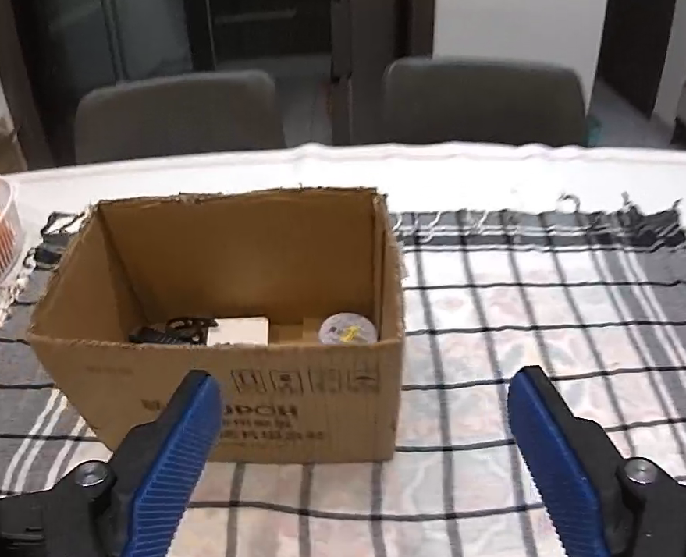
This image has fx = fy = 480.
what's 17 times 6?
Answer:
17 times 6 is 102.
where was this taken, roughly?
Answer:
It looks like an indoor room, at a table with chairs on the far side.
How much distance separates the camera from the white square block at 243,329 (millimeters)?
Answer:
413
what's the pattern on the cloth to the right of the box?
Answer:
It has dark crossing lines in a check pattern over a pale background.
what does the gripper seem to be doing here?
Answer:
Probably reaching toward an open box
